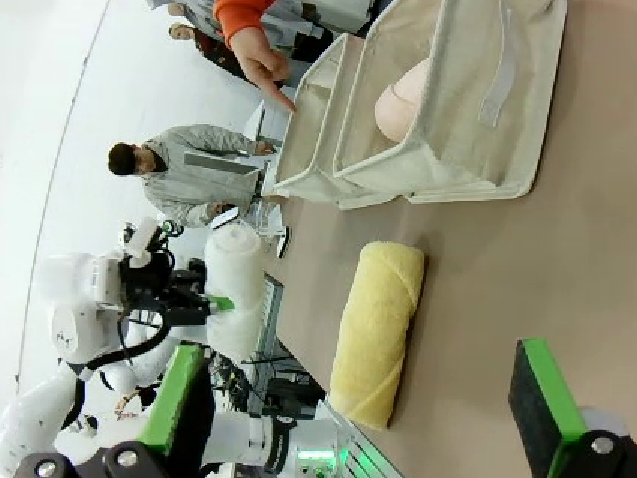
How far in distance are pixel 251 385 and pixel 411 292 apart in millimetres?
1727

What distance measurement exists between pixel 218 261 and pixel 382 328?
1.025 ft

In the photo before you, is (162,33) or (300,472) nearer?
(300,472)

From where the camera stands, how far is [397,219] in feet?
2.486

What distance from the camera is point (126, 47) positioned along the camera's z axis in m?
4.602

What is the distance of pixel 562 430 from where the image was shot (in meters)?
0.101

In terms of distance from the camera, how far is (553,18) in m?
0.467

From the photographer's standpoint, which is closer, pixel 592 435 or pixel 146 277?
pixel 592 435

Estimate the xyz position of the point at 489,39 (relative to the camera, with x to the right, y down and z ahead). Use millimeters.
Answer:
(150, -178, 447)

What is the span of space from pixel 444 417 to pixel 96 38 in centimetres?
496.9

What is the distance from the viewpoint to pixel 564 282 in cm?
40.2

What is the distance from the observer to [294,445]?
1093 millimetres

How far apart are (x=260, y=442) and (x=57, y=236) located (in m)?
3.995

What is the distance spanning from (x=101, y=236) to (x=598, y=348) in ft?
15.320

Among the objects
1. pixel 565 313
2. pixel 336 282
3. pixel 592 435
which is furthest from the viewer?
pixel 336 282

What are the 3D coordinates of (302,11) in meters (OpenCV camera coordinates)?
(-0.101, -1.165, 2.634)

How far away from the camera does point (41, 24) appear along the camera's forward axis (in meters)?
4.349

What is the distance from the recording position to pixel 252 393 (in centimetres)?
219.6

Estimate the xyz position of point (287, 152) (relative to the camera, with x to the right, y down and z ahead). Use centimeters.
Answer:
(-5.9, -16.0, 99.8)

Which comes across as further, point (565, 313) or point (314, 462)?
point (314, 462)

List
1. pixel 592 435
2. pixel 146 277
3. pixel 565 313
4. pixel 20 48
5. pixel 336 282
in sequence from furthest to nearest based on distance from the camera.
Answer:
pixel 20 48 > pixel 336 282 > pixel 146 277 > pixel 565 313 > pixel 592 435

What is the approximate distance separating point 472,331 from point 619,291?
188 mm

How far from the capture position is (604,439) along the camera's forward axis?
0.096m
